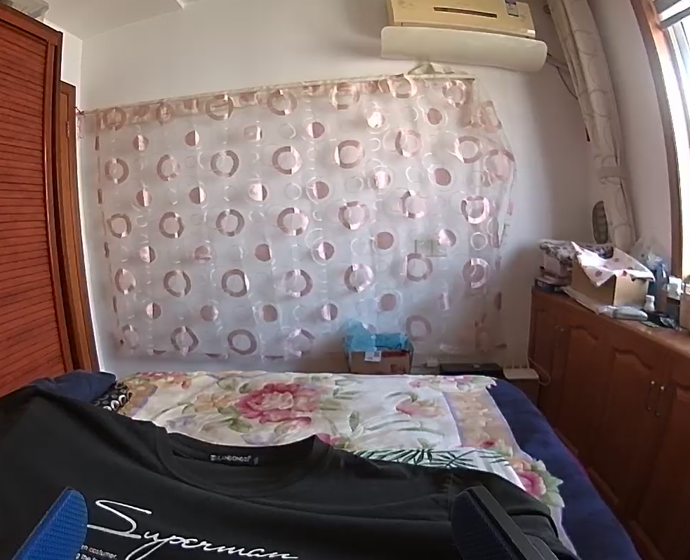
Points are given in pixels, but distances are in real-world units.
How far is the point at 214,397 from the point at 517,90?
203.7cm

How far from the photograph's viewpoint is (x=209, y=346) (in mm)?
2181

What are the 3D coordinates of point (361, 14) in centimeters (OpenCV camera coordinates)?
(14.3, -140.1, 200.6)

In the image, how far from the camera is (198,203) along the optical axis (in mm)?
2101

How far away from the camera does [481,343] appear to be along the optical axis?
2.128 meters

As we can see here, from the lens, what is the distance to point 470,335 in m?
2.129

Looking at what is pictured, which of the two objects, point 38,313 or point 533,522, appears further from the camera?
point 38,313

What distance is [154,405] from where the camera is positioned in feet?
4.005

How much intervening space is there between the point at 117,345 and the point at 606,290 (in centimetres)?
238.7

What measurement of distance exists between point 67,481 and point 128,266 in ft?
6.626

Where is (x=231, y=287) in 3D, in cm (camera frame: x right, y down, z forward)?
(-56.0, 3.2, 214.9)

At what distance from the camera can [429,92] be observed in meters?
2.030

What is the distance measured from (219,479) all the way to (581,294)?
1.708 metres

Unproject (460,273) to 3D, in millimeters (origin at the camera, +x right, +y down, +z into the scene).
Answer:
(563, -46, 2108)

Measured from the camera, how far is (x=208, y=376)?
1507 mm

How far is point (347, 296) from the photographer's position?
2156 millimetres

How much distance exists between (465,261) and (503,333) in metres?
0.408

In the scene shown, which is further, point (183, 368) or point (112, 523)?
point (183, 368)

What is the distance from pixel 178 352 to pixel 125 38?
6.053ft

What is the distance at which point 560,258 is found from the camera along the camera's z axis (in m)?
1.843

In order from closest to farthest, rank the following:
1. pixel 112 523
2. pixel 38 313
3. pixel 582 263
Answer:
pixel 112 523 → pixel 38 313 → pixel 582 263

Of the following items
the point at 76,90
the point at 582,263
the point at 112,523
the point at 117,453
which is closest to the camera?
the point at 112,523

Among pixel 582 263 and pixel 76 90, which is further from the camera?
pixel 76 90
